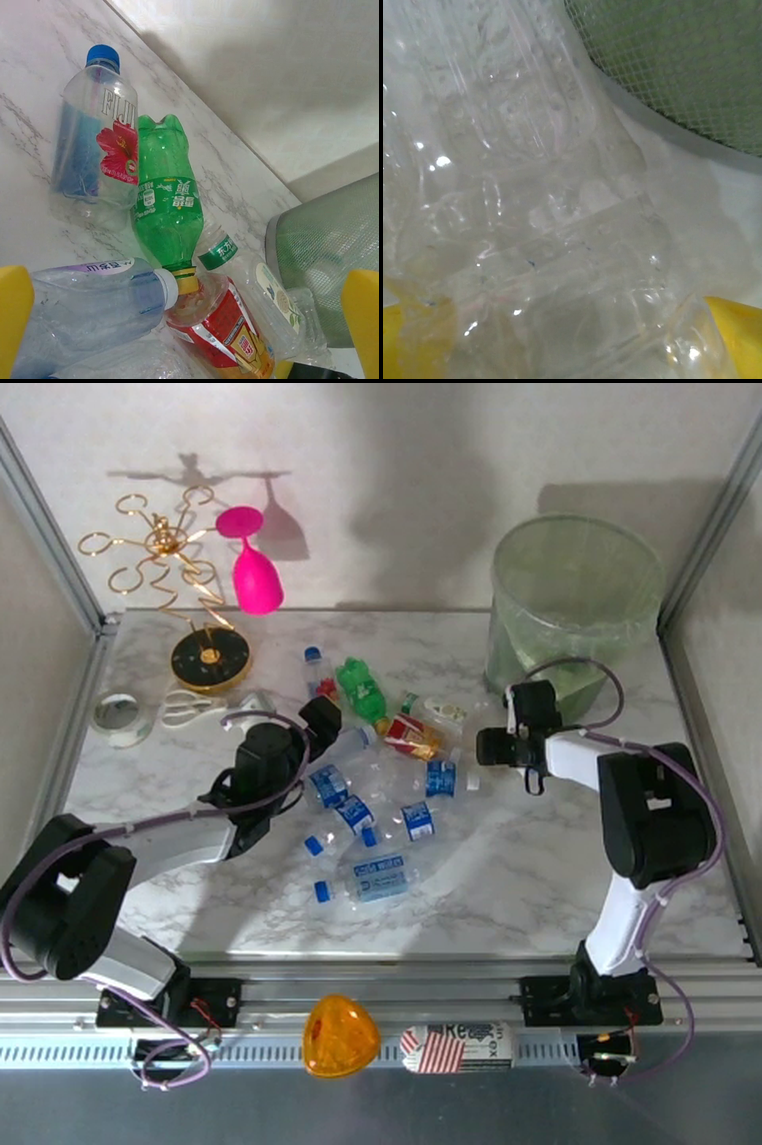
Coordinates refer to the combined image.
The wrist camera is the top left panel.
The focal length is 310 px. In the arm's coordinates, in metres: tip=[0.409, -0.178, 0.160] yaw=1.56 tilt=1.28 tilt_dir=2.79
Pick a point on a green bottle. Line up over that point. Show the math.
Green bottle: at (165, 202)
Where the gripper would land: (40, 322)
Error right in the image ≈ 0.077 m
Error up in the image ≈ 0.106 m
Image right, in the arm's axes = (cos(yaw), sin(yaw)) = (cos(1.56), sin(1.56)) = (0.011, 1.000)
Image up, in the arm's axes = (-sin(yaw), cos(yaw)) = (-1.000, 0.011)
Move = error right × image right + error up × image up = 0.077 × (0.011, 1.000) + 0.106 × (-1.000, 0.011) = (-0.105, 0.078) m
New position = tip + move = (0.409, -0.178) + (-0.105, 0.078) = (0.304, -0.100) m
Distance to move = √((-0.105)² + 0.078²) = 0.131 m
Lined up already (within 0.02 m)? 0.131 ≥ 0.02, so no
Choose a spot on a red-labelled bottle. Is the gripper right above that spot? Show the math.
Red-labelled bottle: at (225, 328)
Where the gripper would land: (40, 322)
Error right in the image ≈ 0.143 m
Error up in the image ≈ 0.019 m
Image right, in the arm's axes = (cos(yaw), sin(yaw)) = (cos(1.56), sin(1.56)) = (0.011, 1.000)
Image up, in the arm's axes = (-sin(yaw), cos(yaw)) = (-1.000, 0.011)
Move = error right × image right + error up × image up = 0.143 × (0.011, 1.000) + 0.019 × (-1.000, 0.011) = (-0.017, 0.143) m
New position = tip + move = (0.409, -0.178) + (-0.017, 0.143) = (0.392, -0.035) m
Distance to move = √((-0.017)² + 0.143²) = 0.144 m
Lined up (within 0.02 m)? 0.144 ≥ 0.02, so no
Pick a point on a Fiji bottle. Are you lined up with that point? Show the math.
Fiji bottle: at (95, 134)
Where the gripper would land: (40, 322)
Error right in the image ≈ 0.004 m
Error up in the image ≈ 0.128 m
Image right, in the arm's axes = (cos(yaw), sin(yaw)) = (cos(1.56), sin(1.56)) = (0.011, 1.000)
Image up, in the arm's axes = (-sin(yaw), cos(yaw)) = (-1.000, 0.011)
Move = error right × image right + error up × image up = 0.004 × (0.011, 1.000) + 0.128 × (-1.000, 0.011) = (-0.128, 0.005) m
New position = tip + move = (0.409, -0.178) + (-0.128, 0.005) = (0.281, -0.173) m
Distance to move = √((-0.128)² + 0.005²) = 0.128 m
Lined up (within 0.02 m)? 0.128 ≥ 0.02, so no
